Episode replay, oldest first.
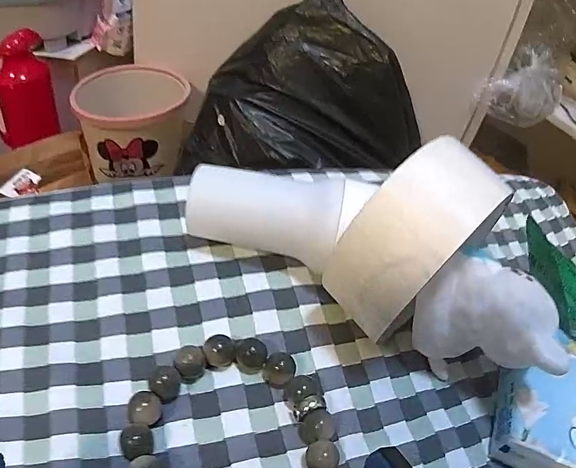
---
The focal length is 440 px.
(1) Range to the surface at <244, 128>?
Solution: 68 centimetres
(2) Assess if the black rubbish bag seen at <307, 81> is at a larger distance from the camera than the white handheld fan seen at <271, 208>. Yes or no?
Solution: yes
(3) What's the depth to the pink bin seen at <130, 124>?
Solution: 74 centimetres
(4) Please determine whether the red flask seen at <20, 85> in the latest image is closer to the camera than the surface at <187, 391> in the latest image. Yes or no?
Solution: no
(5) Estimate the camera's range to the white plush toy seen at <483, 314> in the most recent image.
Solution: 14 centimetres
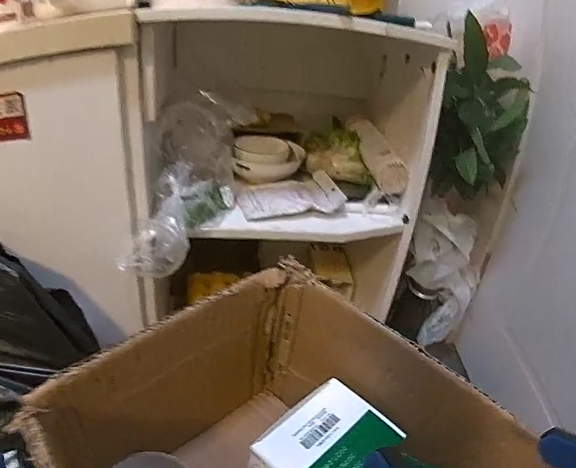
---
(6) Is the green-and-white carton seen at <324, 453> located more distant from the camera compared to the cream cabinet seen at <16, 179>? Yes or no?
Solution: no
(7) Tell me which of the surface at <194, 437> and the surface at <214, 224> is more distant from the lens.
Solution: the surface at <214, 224>
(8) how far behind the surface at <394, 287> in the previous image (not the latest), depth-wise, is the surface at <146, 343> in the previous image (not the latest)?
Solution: 2 centimetres
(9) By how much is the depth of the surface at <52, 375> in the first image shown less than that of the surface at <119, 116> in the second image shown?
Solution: 45 centimetres
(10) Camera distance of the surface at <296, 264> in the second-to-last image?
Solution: 19 centimetres
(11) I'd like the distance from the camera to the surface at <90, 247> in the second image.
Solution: 68 centimetres
